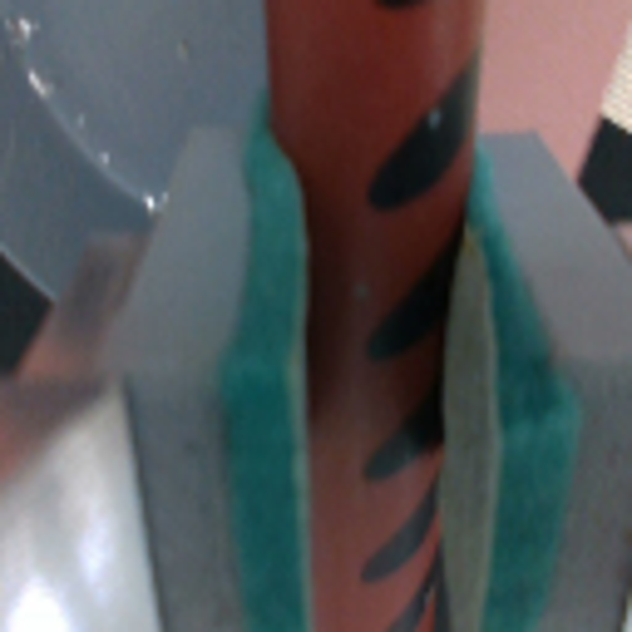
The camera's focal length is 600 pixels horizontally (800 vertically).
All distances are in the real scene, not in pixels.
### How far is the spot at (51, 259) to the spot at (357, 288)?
14.9 cm

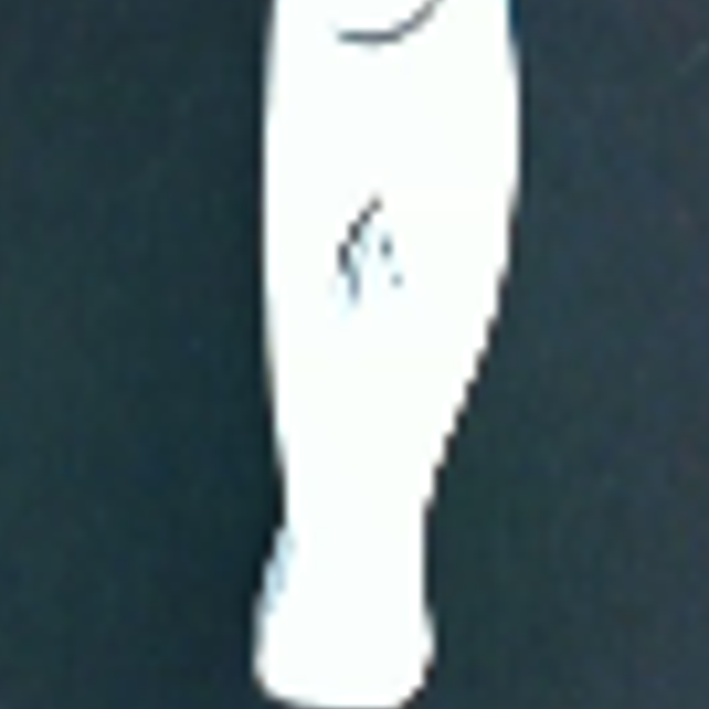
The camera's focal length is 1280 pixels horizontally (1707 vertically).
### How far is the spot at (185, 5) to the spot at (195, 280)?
2.9 cm

